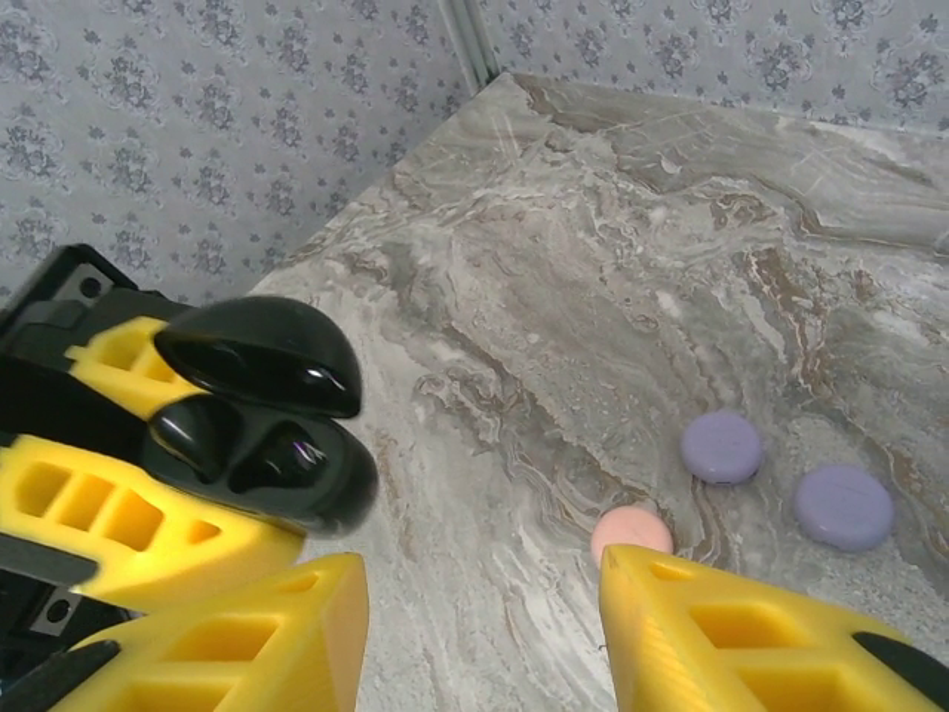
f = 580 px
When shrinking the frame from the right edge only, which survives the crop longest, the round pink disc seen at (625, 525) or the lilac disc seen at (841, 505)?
the round pink disc

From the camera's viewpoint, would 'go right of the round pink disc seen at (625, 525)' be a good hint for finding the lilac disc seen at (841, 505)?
yes

